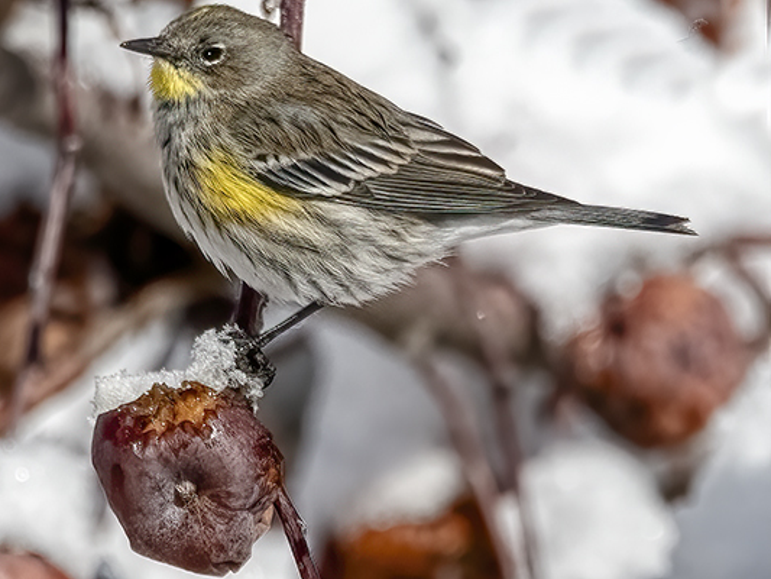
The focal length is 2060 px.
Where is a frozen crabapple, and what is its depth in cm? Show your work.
Position in the image: (188, 475)
Opposite edges: (132, 401), (249, 556)
Span in the image = sqrt((249 - 132)^2 + (556 - 401)^2) = 194 px
Actual span ≈ 3.6 cm
Depth = focal length * actual span / span in the image = 2060 * 3.6 / 194 = 38.2 cm
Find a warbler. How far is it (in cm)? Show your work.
Position in the image: (321, 170)
Opposite edges: (126, 48), (690, 230)
Span in the image = sqrt((690 - 126)^2 + (230 - 48)^2) = 593 px
Actual span ≈ 14.3 cm
Depth = focal length * actual span / span in the image = 2060 * 14.3 / 593 = 49.7 cm
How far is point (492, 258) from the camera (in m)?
0.608
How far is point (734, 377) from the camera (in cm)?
55.3
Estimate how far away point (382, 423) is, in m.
0.616
